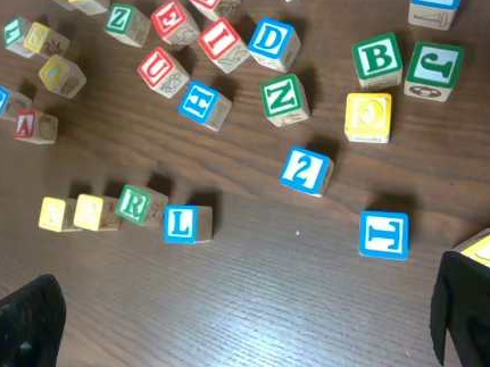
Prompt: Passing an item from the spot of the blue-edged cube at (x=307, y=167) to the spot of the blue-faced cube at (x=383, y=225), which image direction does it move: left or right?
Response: right

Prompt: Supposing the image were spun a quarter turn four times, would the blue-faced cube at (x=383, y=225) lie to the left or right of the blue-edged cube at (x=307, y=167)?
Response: right

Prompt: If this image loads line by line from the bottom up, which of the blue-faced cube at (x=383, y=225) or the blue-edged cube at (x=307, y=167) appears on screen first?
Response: the blue-faced cube

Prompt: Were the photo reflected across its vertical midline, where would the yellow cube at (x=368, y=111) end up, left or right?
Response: left

